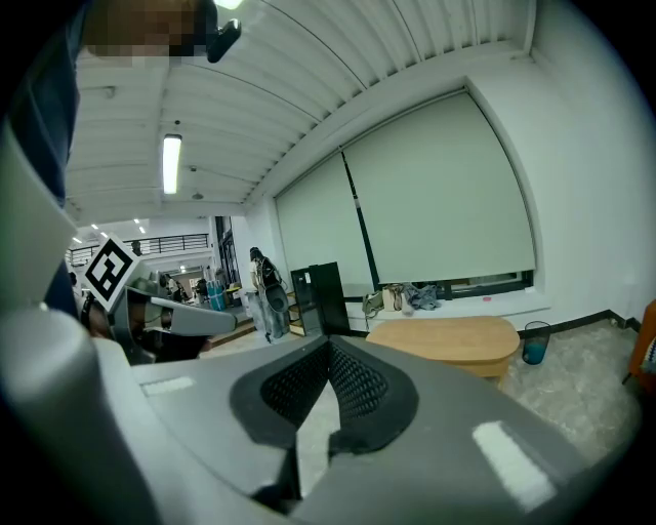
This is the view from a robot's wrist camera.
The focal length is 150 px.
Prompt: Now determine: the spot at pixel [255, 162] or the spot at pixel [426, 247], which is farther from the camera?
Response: spot at pixel [255, 162]

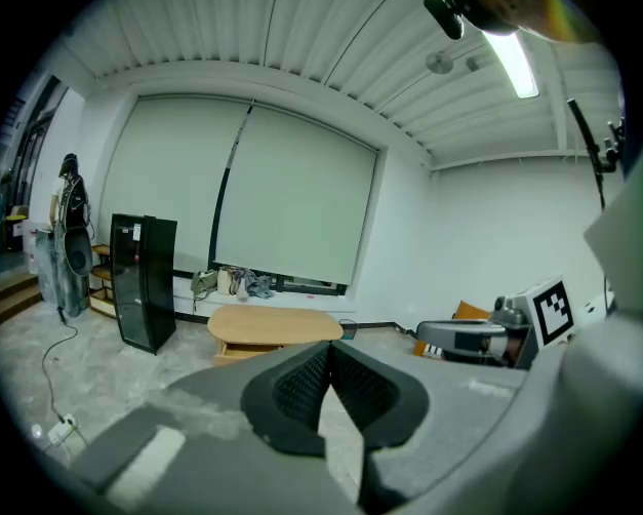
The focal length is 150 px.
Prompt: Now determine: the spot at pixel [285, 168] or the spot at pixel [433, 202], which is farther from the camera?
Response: spot at pixel [433, 202]

